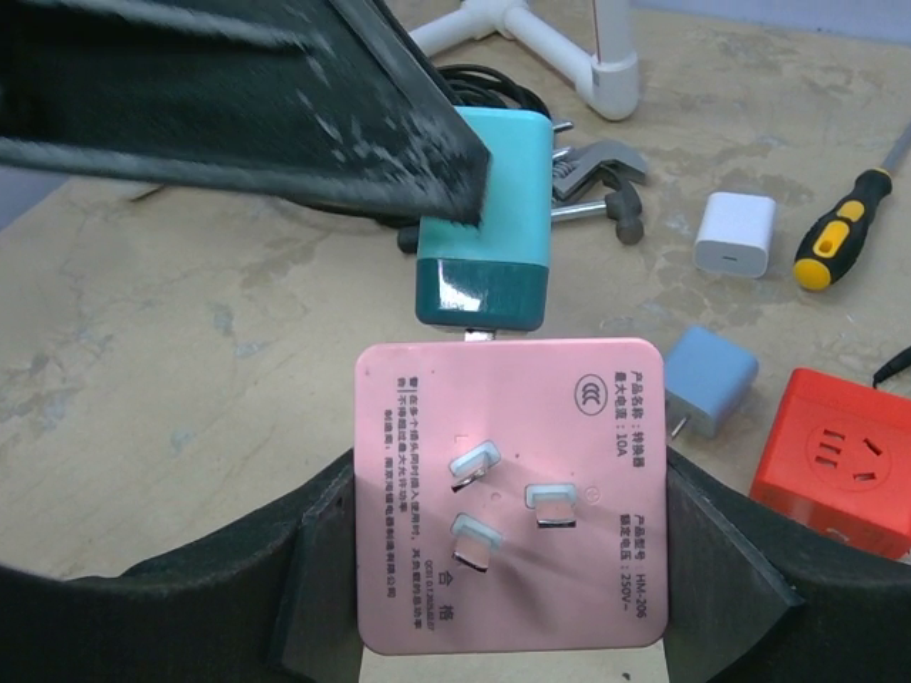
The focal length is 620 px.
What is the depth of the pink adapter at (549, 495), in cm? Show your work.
Actual span ≈ 5.8 cm
Endpoints: (357, 499), (665, 493)
Span in pixels = √((665 − 357)² + (499 − 493)²) = 308 px
Depth = focal length × actual span / span in pixels = 620 × 5.8 / 308 = 11.7 cm
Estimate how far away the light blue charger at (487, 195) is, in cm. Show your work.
Actual span ≈ 4.4 cm
Endpoints: (478, 330), (493, 108)
Span in pixels = √((493 − 478)² + (330 − 108)²) = 223 px
Depth = focal length × actual span / span in pixels = 620 × 4.4 / 223 = 12.2 cm
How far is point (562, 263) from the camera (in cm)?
40.1
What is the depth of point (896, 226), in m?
0.372
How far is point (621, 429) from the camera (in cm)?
11.6
